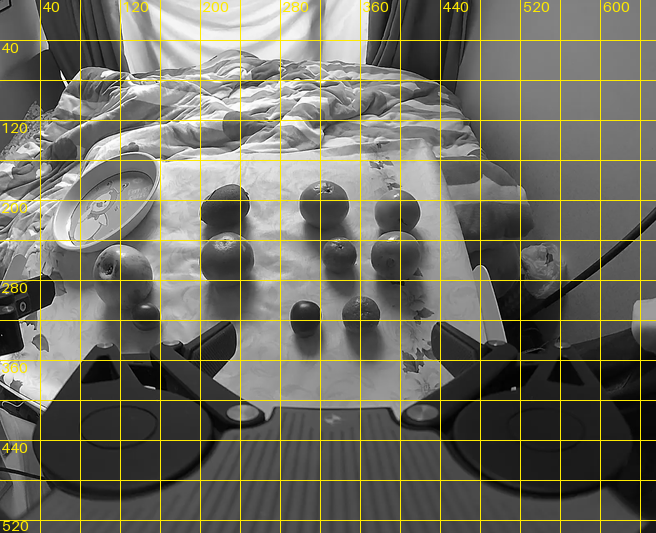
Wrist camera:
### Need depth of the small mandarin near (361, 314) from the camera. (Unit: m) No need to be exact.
0.27 metres

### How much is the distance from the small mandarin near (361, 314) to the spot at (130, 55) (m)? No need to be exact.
1.75 metres

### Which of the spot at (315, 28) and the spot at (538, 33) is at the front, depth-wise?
the spot at (538, 33)

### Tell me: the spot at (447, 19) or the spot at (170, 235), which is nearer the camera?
the spot at (170, 235)

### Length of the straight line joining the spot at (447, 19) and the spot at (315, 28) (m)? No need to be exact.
0.64 metres

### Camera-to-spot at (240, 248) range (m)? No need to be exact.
0.29 metres

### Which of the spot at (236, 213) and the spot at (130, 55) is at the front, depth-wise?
the spot at (236, 213)

